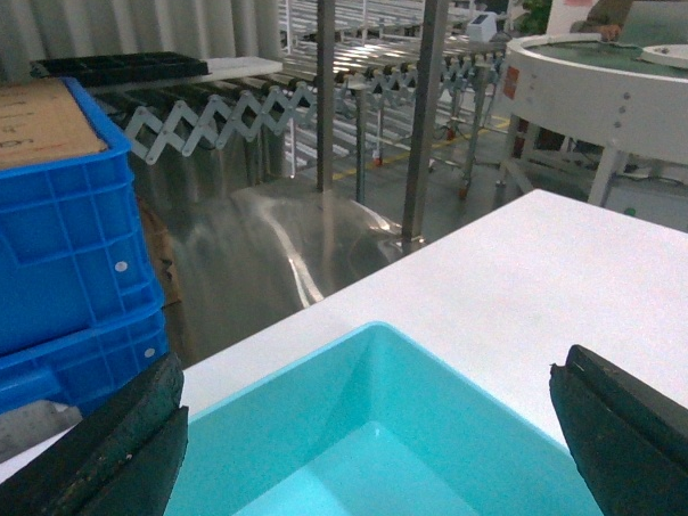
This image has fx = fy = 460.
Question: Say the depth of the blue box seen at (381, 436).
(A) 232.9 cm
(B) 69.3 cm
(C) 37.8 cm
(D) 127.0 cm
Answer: (C) 37.8 cm

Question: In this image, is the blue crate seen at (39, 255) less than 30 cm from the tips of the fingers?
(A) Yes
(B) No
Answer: (B) No

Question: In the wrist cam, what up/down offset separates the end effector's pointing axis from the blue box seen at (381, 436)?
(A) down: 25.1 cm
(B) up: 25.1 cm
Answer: (A) down: 25.1 cm

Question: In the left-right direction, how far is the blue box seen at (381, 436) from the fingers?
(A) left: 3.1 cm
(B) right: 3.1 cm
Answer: (B) right: 3.1 cm

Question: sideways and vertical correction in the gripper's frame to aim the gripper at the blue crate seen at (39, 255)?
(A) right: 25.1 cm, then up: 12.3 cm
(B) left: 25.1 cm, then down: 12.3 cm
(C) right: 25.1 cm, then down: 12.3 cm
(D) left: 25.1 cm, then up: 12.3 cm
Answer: (B) left: 25.1 cm, then down: 12.3 cm

